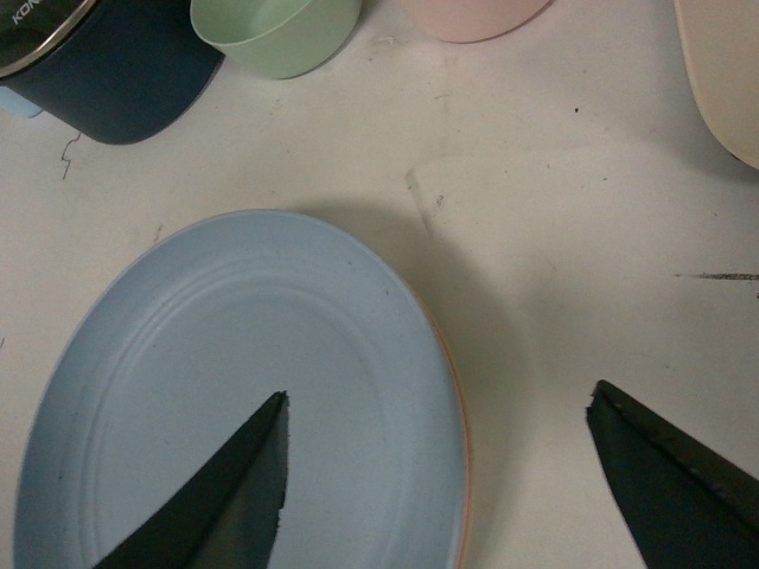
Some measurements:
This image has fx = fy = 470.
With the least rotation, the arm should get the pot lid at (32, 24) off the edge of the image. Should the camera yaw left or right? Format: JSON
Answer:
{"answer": "right"}
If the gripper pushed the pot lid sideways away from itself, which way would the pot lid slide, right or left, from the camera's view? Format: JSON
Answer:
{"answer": "left"}
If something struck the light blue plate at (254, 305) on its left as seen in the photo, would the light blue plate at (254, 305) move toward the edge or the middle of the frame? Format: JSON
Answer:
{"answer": "the middle"}
